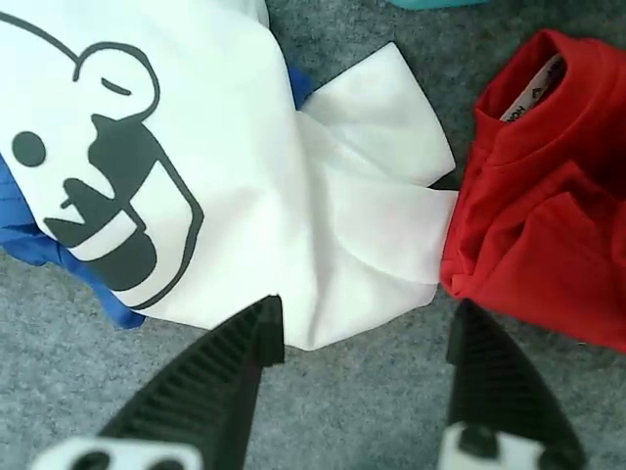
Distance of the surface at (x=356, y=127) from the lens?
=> Depth: 8.0 inches.
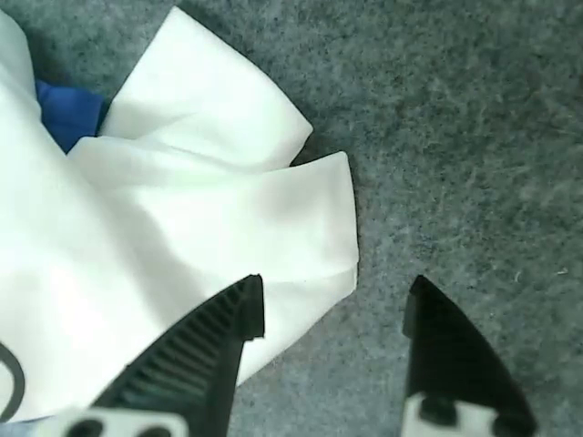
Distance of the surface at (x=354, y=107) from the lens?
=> Depth: 6.3 inches.
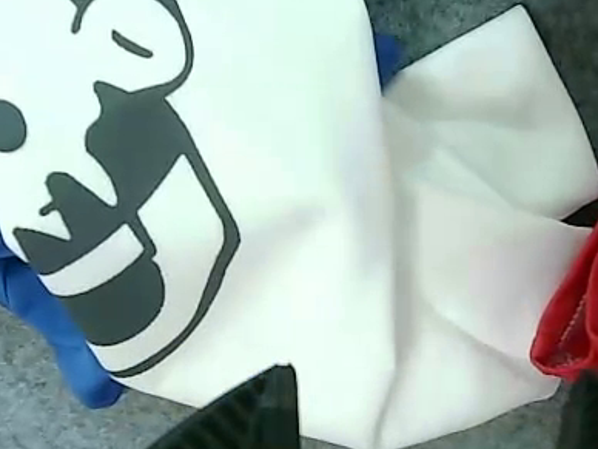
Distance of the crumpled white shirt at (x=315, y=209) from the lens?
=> Depth: 6.8 inches.
